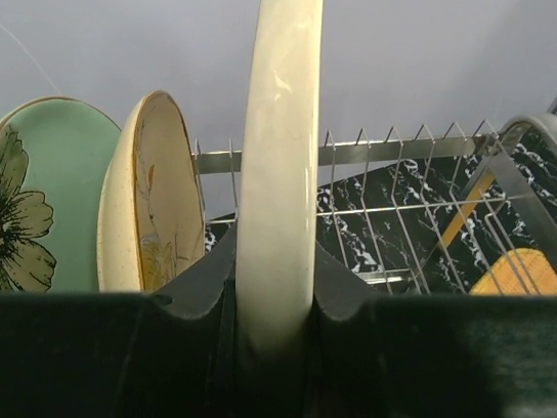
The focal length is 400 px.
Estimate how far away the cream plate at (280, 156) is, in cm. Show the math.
Actual size ~ 1.4 cm
Edge pixels: (245, 139), (317, 141)
Size in the image = sqrt((317 - 245)**2 + (141 - 139)**2) = 72 px
Distance from the camera = focal length * actual size / size in the image = 400 * 1.4 / 72 = 7.8 cm
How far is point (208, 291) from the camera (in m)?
0.08
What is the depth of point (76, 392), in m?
0.03
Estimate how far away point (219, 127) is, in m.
0.59
